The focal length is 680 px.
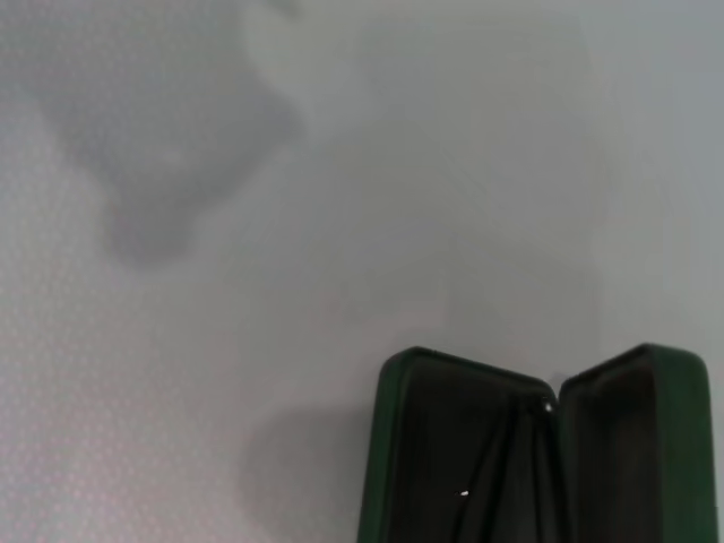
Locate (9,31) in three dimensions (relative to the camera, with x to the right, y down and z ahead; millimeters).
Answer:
(-107, -72, 205)

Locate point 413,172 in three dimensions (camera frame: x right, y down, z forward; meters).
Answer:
(0.017, -0.038, 0.259)

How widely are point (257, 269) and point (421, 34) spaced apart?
13.2cm

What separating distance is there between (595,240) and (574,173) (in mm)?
31

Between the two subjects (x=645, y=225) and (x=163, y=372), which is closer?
(x=163, y=372)

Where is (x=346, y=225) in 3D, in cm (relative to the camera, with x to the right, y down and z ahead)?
(-0.8, -1.7, 23.9)

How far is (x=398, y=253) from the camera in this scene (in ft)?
0.803

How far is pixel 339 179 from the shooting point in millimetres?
243

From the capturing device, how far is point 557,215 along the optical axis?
0.950 feet

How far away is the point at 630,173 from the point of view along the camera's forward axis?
322 mm

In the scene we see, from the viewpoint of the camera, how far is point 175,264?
0.211m

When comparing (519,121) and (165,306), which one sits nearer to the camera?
(165,306)

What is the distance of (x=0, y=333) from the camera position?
183 millimetres

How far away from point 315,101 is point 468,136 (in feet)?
0.221

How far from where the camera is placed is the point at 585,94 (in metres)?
0.324

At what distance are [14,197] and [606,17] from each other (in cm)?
28.7

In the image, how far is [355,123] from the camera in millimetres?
255

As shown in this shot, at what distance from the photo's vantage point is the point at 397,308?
0.787ft

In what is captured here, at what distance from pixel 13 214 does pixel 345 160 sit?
0.356 feet

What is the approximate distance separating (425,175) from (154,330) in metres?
0.116

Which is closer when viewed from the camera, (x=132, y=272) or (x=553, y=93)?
(x=132, y=272)
